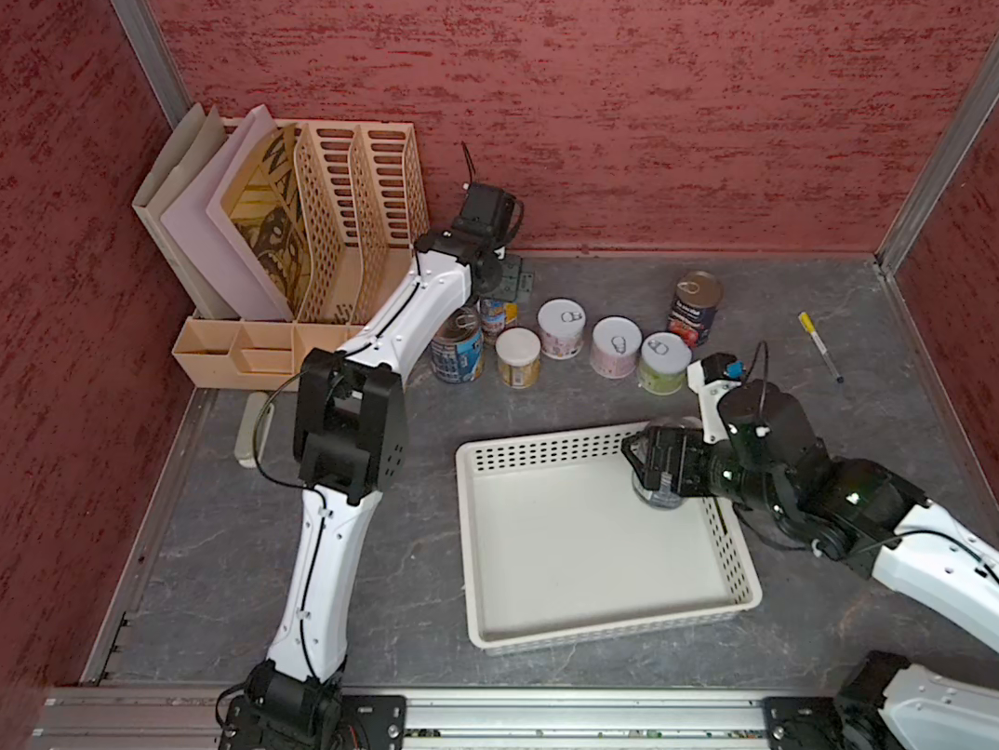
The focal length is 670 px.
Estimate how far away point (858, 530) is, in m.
0.517
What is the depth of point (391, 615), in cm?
83.9
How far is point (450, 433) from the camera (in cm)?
99.9
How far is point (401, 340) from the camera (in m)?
0.644
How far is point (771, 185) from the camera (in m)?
1.151
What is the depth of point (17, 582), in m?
0.725
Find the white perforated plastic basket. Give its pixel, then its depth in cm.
(561, 543), 90.1 cm
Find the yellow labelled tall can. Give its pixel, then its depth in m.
(500, 312), 1.041 m
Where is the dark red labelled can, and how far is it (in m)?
(699, 291), 1.039 m
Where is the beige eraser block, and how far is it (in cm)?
(248, 435), 94.1 cm
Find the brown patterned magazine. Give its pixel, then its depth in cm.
(263, 202), 98.4 cm
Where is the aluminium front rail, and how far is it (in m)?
(457, 740), 0.763 m
